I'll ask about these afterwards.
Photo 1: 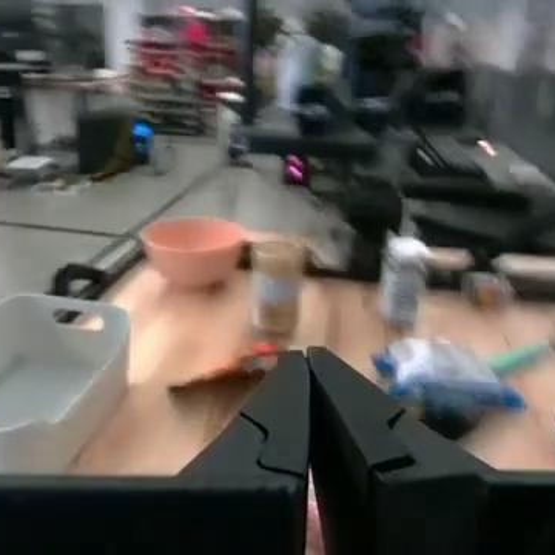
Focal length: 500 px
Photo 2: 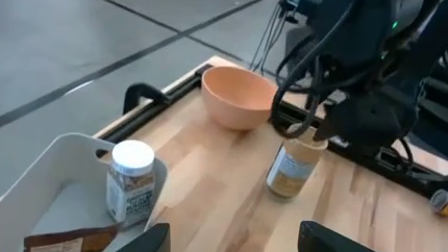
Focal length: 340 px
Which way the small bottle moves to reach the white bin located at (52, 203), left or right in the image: left.
